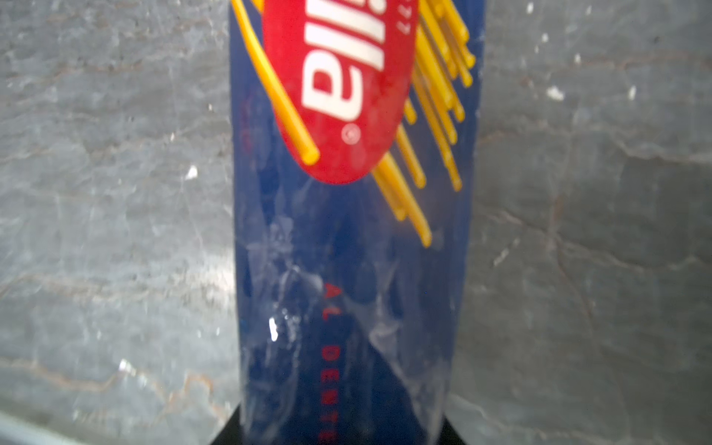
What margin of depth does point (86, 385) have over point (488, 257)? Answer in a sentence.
The front-to-back separation from point (488, 257) back to point (86, 385) is 2.0 centimeters.
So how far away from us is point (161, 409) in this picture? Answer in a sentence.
The camera is separated from point (161, 409) by 11.8 centimeters.
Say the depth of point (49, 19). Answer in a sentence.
The photo places point (49, 19) at a depth of 11.3 centimeters.
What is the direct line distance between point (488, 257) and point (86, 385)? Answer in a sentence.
The actual distance between point (488, 257) and point (86, 385) is close to 19.4 centimeters.
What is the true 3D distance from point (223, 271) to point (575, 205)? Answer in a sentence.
The estimated distance from point (575, 205) to point (223, 271) is 14.7 centimeters.
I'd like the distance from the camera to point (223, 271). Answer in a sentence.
In this image, the depth of point (223, 271) is roughly 11.1 centimeters.
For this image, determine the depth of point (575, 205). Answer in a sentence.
The camera sees point (575, 205) at a depth of 9.7 centimeters.
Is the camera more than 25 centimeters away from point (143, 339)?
nope
